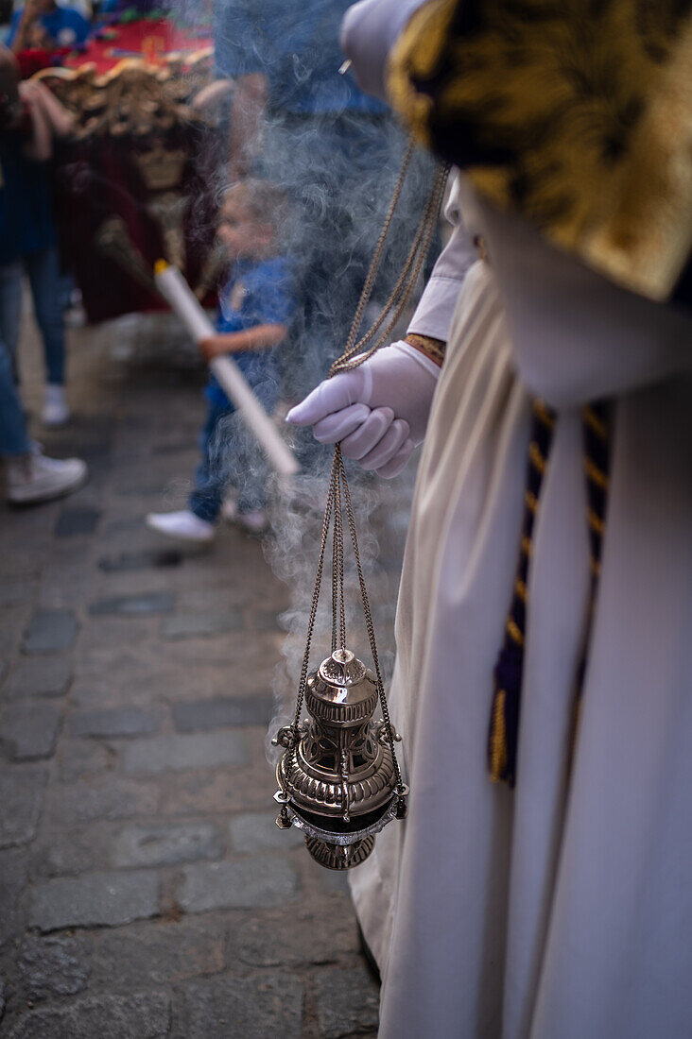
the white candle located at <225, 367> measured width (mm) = 51
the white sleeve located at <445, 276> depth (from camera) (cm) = 158
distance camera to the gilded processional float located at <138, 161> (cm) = 389
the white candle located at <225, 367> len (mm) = 571
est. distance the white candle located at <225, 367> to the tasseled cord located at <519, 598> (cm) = 158
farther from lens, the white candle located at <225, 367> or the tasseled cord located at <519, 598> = white candle
